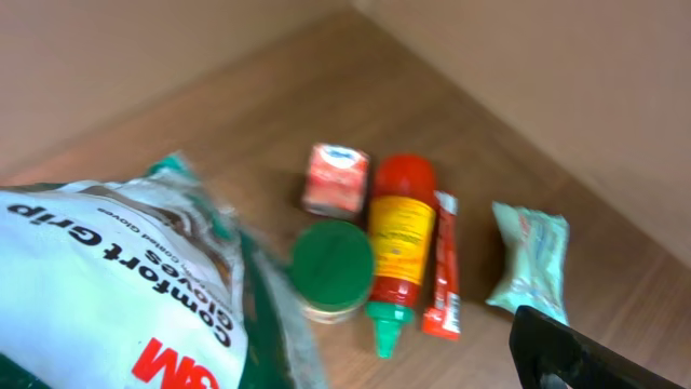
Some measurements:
[request] Not the pixel distance, the real one: how far is the yellow sriracha label at (402, 216) from the pale green wipes packet at (533, 231)? Round it.
[reply] About 13 centimetres, straight-line.
[request] i wonder if the yellow sriracha label at (402, 216) is wider than 2.4 centimetres
[reply] yes
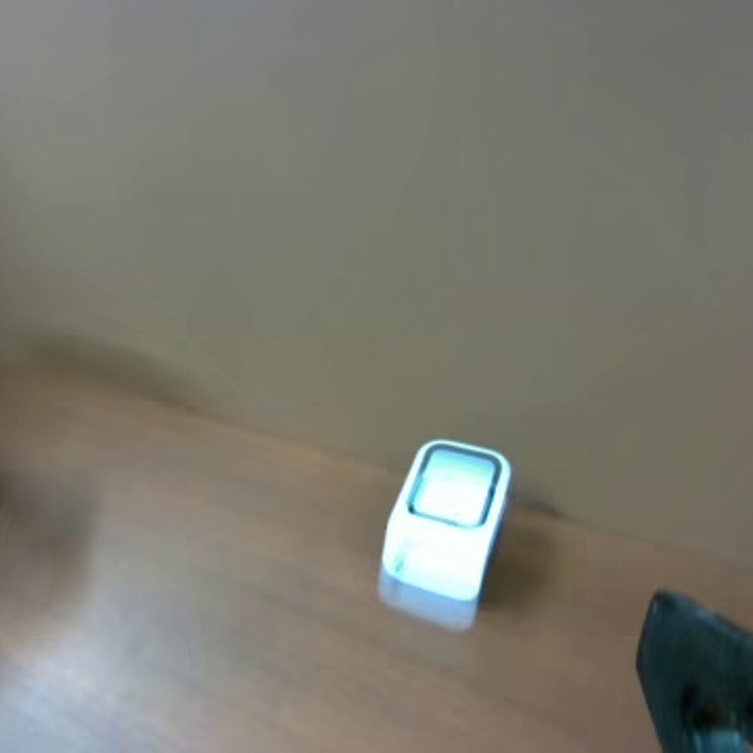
[request] i wonder if the white barcode scanner at (448, 513) is wider than 4 centimetres
[reply] yes
